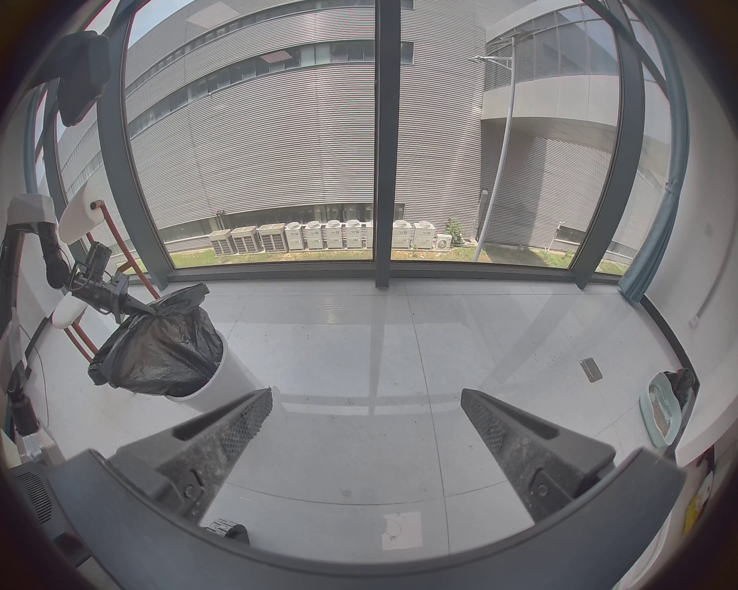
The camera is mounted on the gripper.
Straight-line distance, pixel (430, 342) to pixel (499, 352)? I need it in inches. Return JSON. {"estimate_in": 5.3}
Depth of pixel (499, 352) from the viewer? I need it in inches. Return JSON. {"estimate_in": 12.7}
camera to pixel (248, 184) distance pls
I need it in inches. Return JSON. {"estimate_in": 14.8}
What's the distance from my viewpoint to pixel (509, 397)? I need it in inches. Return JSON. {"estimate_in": 10.1}
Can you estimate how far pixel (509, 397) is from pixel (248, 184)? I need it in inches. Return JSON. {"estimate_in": 26.1}
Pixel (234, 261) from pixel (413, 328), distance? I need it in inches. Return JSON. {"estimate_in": 20.2}
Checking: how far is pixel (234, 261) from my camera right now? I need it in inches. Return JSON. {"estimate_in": 19.8}
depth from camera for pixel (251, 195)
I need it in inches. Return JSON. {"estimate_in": 15.4}
